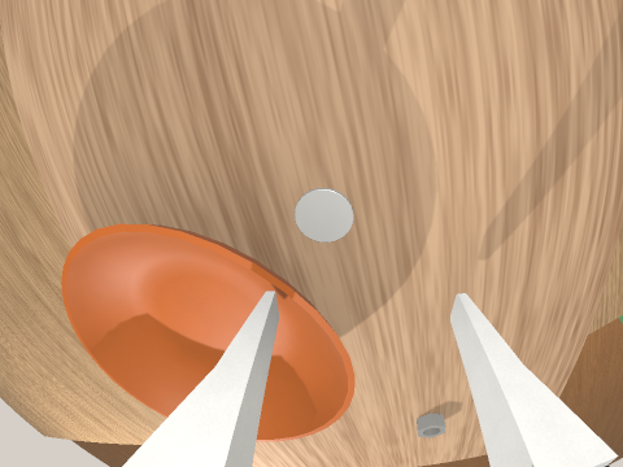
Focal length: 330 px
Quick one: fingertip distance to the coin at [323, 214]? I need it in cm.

4.1 cm

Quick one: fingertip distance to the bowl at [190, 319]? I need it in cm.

9.4 cm

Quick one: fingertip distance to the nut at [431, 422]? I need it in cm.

12.4 cm

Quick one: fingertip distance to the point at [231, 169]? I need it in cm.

7.6 cm

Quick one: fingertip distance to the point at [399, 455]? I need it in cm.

20.0 cm

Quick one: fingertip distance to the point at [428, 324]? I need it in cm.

4.2 cm

